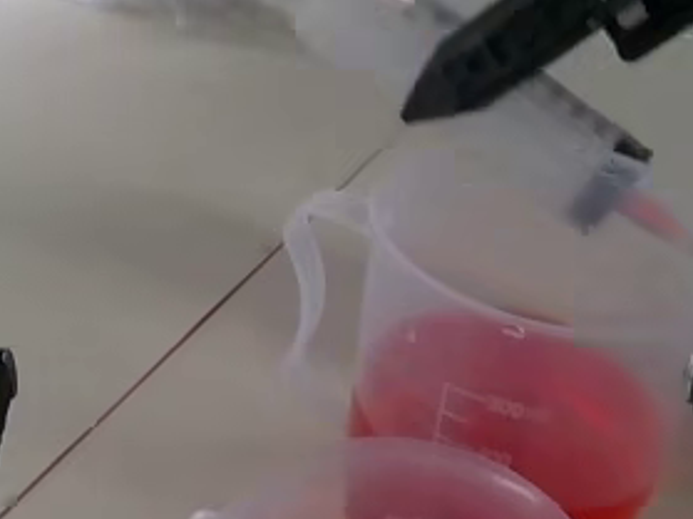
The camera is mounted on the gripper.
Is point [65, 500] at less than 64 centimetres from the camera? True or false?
true
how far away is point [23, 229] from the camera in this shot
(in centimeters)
41.6 centimetres
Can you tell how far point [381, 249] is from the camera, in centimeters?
26.0 centimetres
